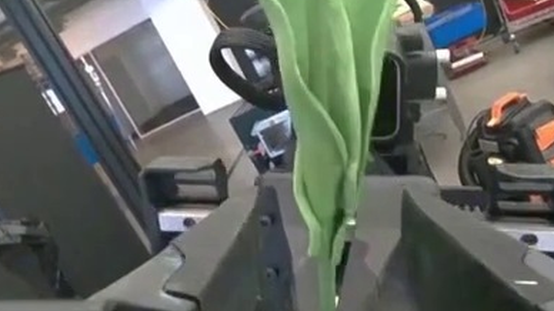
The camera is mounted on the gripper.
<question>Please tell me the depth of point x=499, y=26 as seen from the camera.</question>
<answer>Roughly 386.1 cm.</answer>
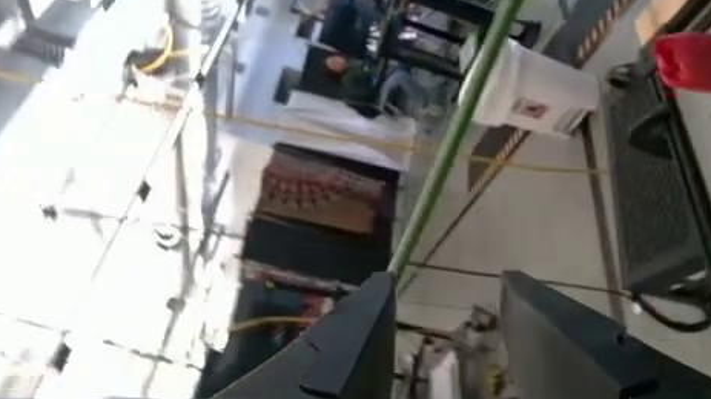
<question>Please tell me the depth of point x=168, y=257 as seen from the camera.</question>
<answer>Roughly 448.0 cm.</answer>
